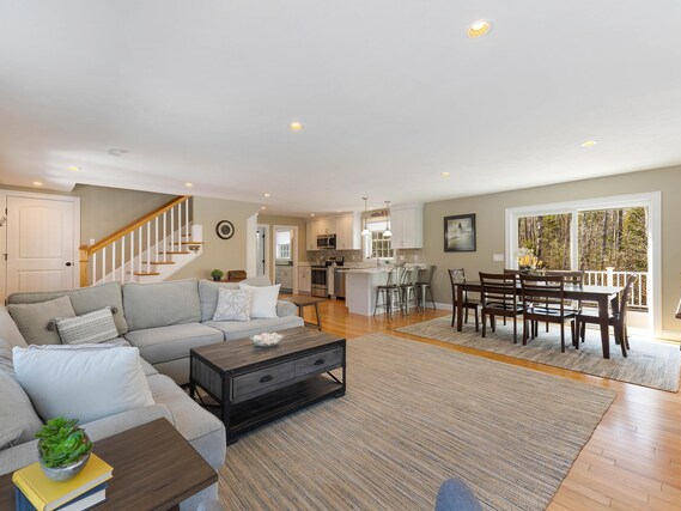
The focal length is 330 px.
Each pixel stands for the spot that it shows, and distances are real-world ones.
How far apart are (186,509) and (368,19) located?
7.43ft

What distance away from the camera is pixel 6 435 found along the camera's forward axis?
103cm

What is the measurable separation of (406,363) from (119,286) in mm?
3094

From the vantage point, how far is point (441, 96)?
7.94 feet

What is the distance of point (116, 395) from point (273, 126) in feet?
7.81

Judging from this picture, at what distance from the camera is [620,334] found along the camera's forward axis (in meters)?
4.02

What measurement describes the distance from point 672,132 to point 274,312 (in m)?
4.29

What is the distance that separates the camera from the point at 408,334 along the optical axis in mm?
4971

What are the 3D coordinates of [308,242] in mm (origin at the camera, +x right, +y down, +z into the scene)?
(-1002, -396, 9971)

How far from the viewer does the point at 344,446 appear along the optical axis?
6.94 feet

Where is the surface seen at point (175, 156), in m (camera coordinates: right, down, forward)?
(-1.91, -1.14, 3.74)

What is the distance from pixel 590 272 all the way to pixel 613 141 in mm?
2947

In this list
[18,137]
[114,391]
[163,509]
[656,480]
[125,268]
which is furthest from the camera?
[125,268]

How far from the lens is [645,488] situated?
1.83 m

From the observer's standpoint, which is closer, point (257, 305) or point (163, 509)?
point (163, 509)

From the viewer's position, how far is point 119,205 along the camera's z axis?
623cm

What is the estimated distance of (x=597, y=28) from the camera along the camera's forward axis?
173cm

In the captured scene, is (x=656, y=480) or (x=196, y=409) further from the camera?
(x=656, y=480)

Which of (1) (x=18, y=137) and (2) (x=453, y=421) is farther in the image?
(1) (x=18, y=137)

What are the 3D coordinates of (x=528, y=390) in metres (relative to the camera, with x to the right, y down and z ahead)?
(1.63, 1.18, 2.99)

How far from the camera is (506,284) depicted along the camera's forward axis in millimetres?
4552

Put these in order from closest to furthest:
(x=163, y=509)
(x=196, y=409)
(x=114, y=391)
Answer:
(x=163, y=509), (x=114, y=391), (x=196, y=409)

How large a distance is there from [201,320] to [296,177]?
2.40 m
